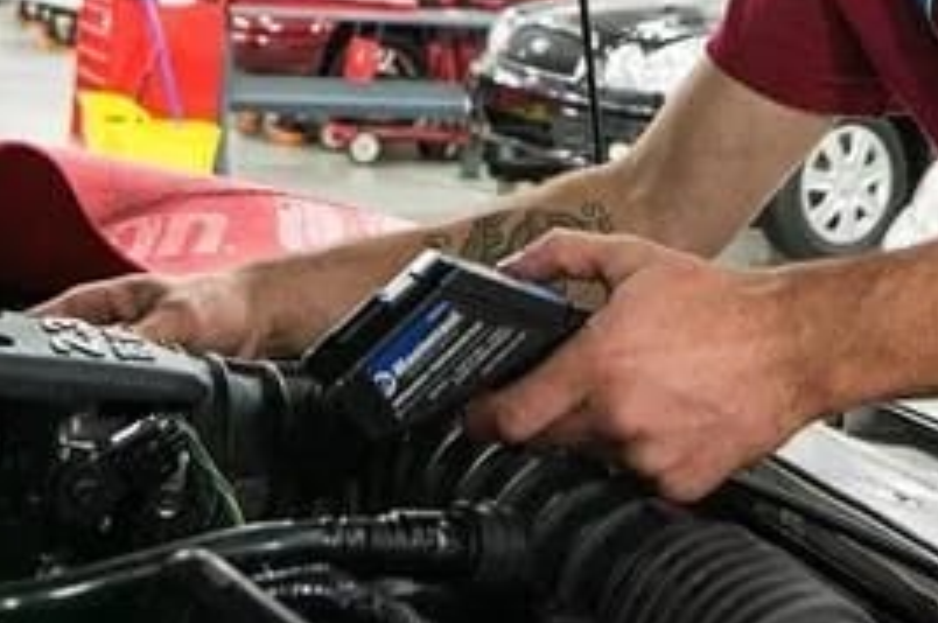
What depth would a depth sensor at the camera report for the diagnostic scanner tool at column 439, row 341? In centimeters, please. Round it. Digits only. 106
